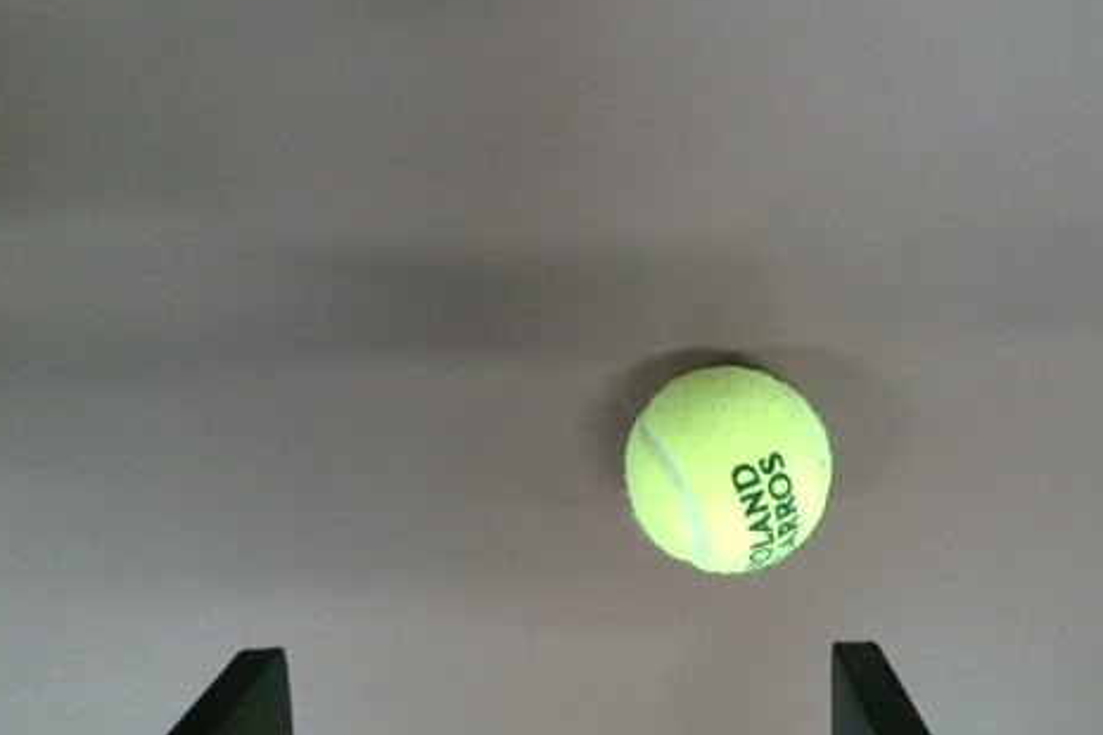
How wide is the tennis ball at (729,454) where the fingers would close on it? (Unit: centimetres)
I'd put it at 6.5 cm.
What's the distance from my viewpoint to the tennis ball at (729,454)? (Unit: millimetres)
Depth: 276 mm.
